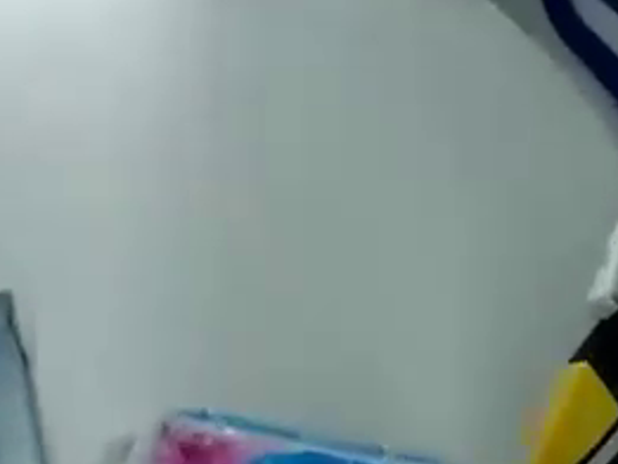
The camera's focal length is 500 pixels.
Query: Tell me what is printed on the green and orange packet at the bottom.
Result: The packet there is pink and blue, and no print is readable.
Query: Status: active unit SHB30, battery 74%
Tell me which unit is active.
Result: The active unit is SHB30.
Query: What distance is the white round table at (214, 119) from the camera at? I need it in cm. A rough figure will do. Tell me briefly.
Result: 29 centimeters or so.
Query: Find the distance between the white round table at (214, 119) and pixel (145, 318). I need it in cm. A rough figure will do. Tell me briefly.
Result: My estimate is 14 centimeters.
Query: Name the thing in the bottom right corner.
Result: A yellow and black object
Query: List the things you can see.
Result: I can see a pale tabletop with a curved edge, a pink and blue packet, a yellow and black object, a grey item at the left edge, a bit of something white at the right edge and a dark blue band in the top right corner.
